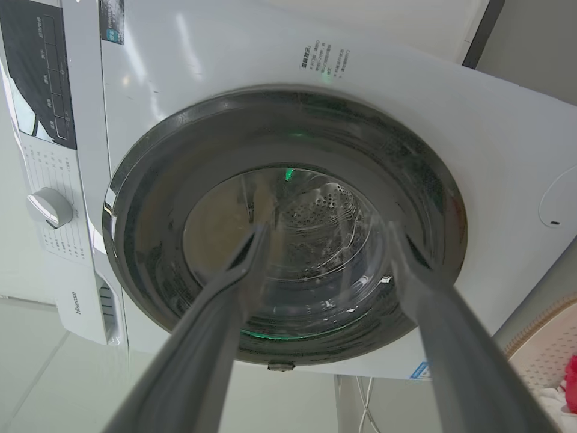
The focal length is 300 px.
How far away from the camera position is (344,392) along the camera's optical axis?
1313mm

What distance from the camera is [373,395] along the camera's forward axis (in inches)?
41.24

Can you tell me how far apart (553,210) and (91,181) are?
68.3 cm

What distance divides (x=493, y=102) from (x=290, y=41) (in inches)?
9.99

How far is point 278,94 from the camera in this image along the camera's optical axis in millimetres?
310

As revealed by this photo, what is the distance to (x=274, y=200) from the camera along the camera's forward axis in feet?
1.520

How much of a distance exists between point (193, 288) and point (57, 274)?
0.764ft

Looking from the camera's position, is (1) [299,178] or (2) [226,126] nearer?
(2) [226,126]

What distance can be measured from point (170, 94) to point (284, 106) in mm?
136

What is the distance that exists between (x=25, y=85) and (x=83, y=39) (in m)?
0.117

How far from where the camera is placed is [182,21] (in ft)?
1.014

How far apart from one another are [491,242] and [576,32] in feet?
1.471

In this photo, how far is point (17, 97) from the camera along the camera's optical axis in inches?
16.06

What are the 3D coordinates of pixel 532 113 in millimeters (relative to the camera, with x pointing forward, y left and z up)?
(338, -311, 132)

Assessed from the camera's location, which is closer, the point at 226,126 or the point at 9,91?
the point at 226,126

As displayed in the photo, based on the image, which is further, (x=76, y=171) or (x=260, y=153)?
(x=76, y=171)

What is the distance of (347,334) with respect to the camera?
53.4cm

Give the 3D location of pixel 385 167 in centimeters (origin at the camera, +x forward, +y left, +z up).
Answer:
(33.3, -11.2, 5.7)

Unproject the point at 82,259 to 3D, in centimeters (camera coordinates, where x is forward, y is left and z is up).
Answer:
(50.5, 32.6, -6.8)

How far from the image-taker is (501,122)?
34.6cm

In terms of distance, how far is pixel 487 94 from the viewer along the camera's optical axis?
32.9 cm
